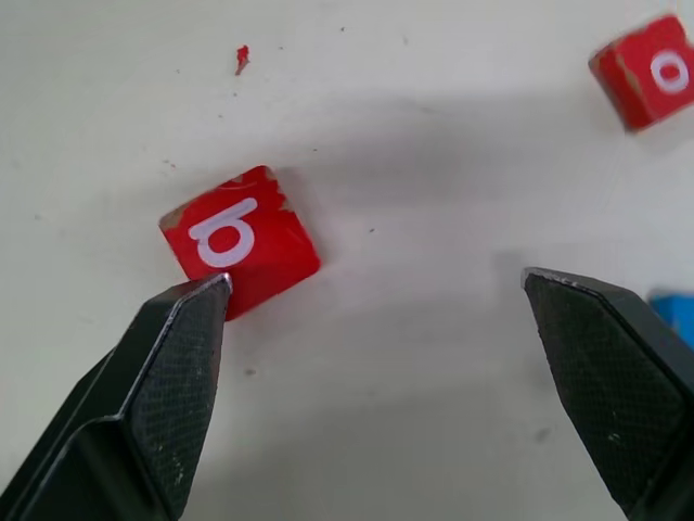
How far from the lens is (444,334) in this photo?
11.7 cm

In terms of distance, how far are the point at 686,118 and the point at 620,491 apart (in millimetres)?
129

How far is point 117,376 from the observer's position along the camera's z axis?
2.41 inches

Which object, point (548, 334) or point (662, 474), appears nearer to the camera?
point (662, 474)

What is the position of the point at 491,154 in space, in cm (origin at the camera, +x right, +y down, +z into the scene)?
(4.6, -3.2, 12.9)

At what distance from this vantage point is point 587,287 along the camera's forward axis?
0.079 meters

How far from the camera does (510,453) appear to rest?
105 mm

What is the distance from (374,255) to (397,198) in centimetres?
1.8

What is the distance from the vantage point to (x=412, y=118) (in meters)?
0.128

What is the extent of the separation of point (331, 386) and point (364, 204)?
0.051 metres

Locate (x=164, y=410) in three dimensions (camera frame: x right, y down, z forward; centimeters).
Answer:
(-2.7, 2.3, 6.6)

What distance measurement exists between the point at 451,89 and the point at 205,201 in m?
0.082

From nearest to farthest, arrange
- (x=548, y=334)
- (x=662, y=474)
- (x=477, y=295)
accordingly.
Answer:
(x=662, y=474) < (x=548, y=334) < (x=477, y=295)

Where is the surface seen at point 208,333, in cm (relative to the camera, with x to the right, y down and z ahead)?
(-2.6, 1.5, 8.5)

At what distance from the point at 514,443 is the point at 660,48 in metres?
0.131

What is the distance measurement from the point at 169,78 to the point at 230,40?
2.1 cm

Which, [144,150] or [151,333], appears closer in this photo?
[151,333]

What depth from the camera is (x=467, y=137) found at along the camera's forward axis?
12.9 cm

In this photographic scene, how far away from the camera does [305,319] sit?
0.369 ft

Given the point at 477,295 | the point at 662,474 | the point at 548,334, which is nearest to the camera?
the point at 662,474

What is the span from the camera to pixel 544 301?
0.093 m

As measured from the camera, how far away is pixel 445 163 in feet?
0.416

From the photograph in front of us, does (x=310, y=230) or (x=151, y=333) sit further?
(x=310, y=230)
